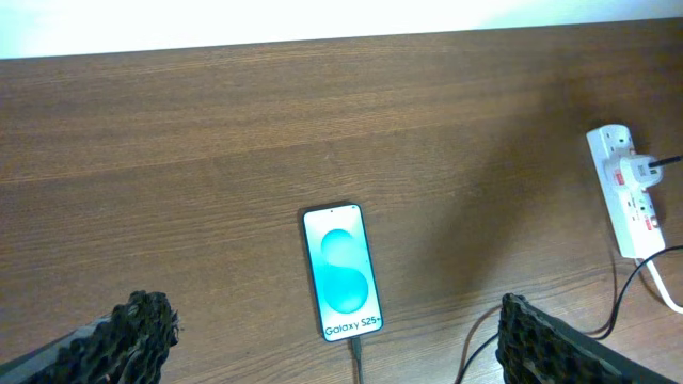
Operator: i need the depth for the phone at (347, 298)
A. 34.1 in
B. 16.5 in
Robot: B.
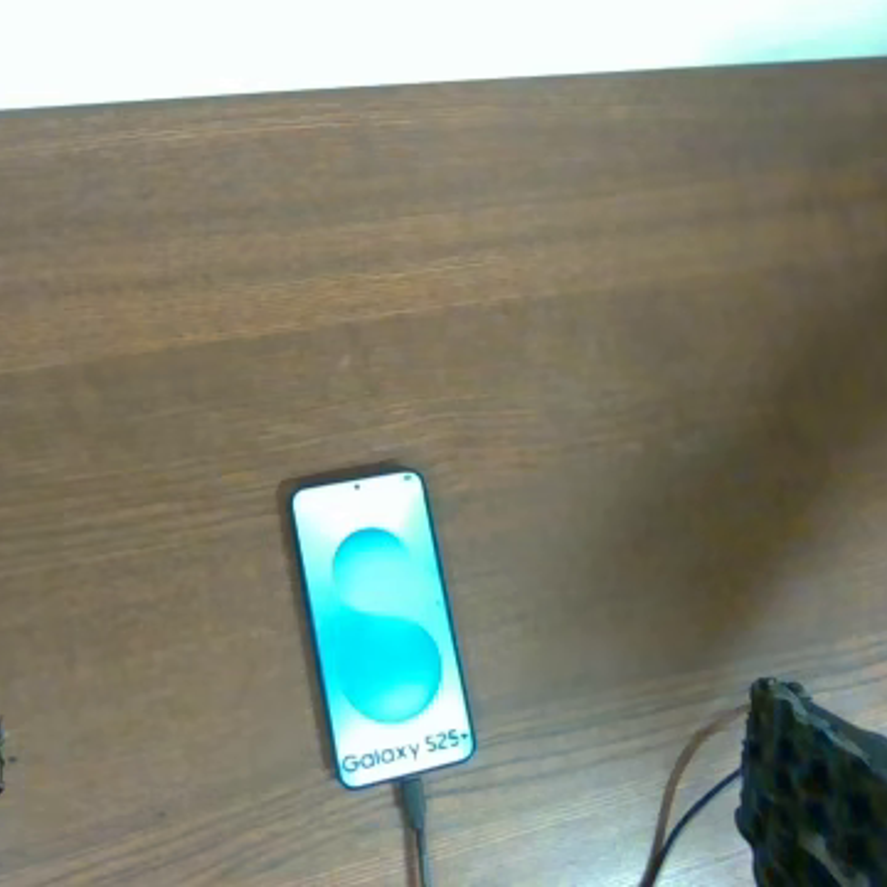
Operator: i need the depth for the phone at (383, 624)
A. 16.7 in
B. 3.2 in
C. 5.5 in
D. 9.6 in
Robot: A.
